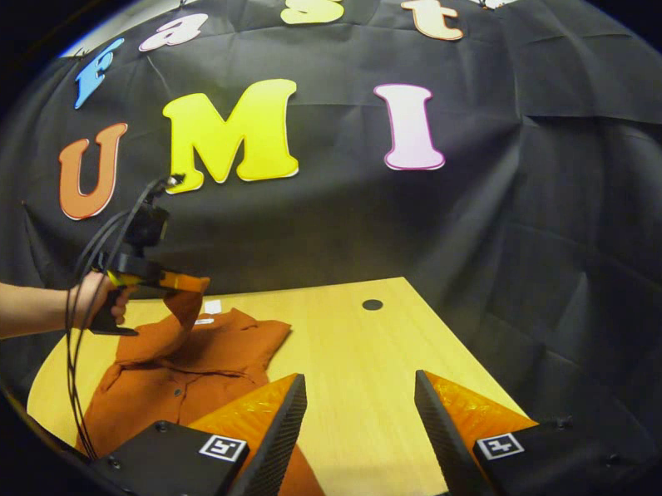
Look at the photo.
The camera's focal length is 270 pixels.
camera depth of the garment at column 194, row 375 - 411mm.
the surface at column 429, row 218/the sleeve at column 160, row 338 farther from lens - The surface at column 429, row 218.
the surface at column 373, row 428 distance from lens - 298mm.
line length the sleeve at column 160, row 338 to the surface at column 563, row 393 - 1110mm.
